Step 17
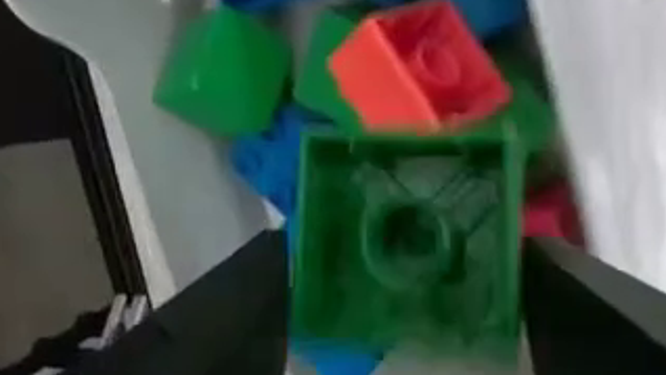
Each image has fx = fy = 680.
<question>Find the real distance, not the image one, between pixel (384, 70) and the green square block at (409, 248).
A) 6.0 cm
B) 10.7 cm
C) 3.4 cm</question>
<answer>A)</answer>
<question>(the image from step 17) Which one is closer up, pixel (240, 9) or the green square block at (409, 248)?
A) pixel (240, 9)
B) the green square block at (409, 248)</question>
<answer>B)</answer>
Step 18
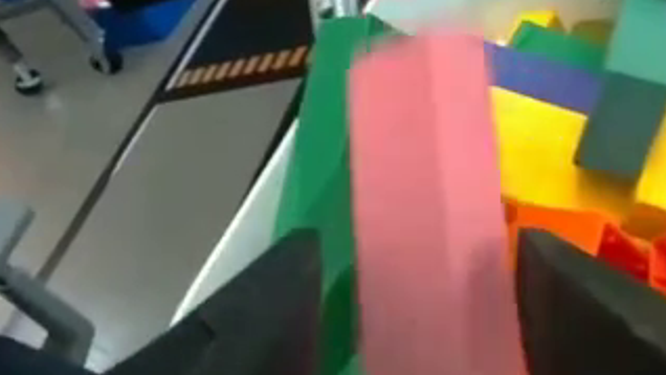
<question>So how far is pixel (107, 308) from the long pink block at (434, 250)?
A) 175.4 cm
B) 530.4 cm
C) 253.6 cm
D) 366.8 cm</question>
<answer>A)</answer>
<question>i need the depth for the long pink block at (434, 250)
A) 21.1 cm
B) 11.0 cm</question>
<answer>B)</answer>
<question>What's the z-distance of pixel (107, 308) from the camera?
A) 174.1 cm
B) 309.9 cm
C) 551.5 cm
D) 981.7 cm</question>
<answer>A)</answer>
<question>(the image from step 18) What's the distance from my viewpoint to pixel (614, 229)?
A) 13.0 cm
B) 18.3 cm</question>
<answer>A)</answer>
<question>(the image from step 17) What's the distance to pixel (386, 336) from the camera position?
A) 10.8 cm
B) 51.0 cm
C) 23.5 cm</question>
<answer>A)</answer>
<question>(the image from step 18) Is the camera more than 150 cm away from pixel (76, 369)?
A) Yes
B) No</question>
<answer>B)</answer>
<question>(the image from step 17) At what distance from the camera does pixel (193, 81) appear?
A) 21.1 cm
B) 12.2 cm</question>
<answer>A)</answer>
